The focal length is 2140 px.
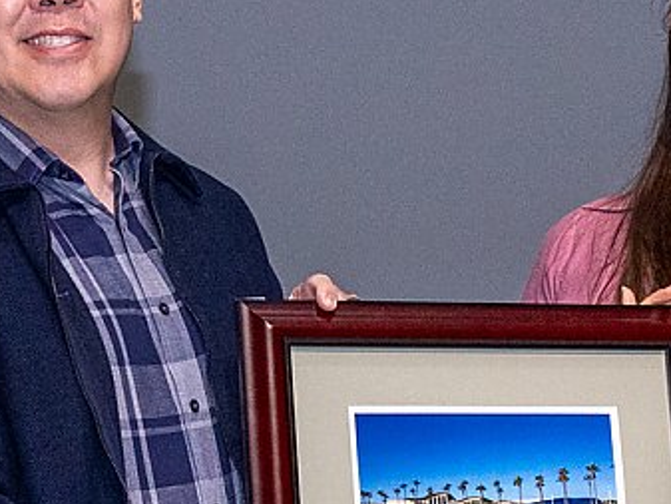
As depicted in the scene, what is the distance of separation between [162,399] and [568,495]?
0.36m

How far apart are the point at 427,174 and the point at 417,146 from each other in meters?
0.05

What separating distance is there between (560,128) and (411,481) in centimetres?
212

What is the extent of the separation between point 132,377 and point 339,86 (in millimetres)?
2042

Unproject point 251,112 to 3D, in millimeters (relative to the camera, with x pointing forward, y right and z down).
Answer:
(3697, -144, -240)

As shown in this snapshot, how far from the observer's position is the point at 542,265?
2.12 m

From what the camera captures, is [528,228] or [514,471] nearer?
[514,471]

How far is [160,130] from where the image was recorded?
365 centimetres

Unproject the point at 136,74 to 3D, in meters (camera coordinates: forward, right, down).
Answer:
(3.65, -0.34, -0.30)

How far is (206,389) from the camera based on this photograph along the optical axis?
1.79m

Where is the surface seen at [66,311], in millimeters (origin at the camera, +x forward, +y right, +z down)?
(1711, -215, 48)

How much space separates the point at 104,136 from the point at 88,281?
0.17 m

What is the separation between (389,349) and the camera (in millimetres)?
1817

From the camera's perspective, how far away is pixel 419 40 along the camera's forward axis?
377 centimetres

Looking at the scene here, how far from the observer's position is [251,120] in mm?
3694

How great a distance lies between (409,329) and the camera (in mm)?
1823

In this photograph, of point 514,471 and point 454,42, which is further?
point 454,42

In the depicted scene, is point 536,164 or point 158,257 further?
point 536,164

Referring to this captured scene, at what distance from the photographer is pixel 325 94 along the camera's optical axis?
3730 mm

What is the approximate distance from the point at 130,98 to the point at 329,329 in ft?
6.27

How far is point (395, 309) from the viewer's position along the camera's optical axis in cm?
183
